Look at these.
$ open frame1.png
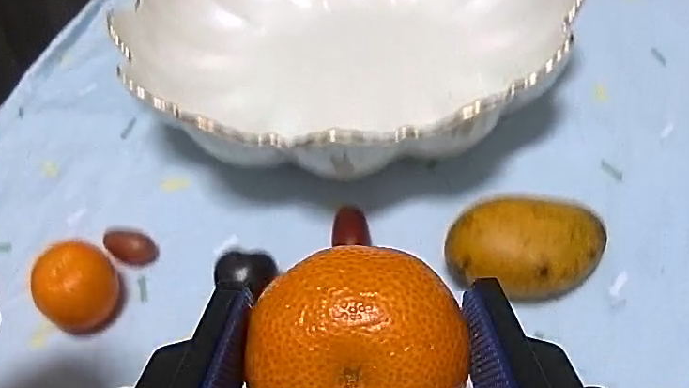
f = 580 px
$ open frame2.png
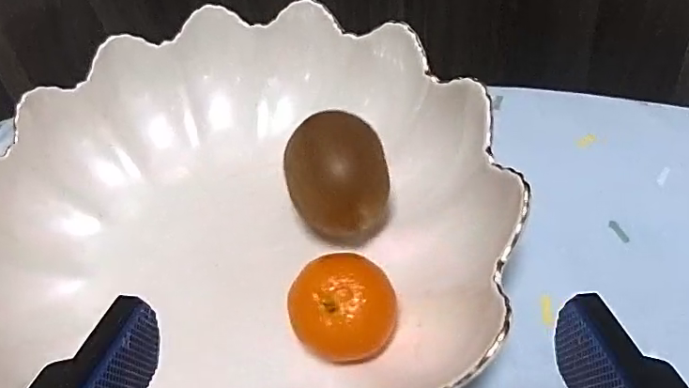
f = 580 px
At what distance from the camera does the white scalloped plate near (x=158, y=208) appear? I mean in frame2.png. 12.6 in.
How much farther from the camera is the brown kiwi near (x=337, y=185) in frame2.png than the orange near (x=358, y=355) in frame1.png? 6.7 in.
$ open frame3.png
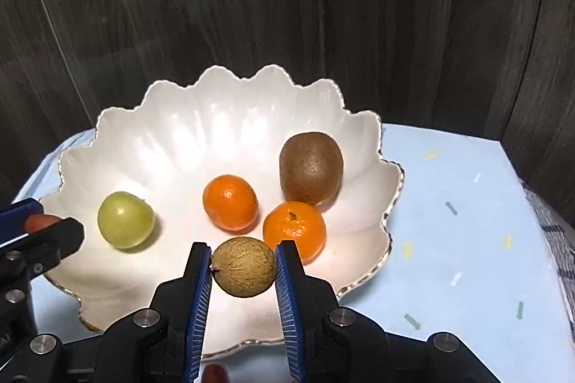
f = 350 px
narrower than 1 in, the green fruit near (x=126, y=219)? No.
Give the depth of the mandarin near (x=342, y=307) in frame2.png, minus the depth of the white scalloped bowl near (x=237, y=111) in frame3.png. -4.7 in.
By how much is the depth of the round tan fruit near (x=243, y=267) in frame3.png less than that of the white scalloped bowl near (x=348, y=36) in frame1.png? 11.2 in.
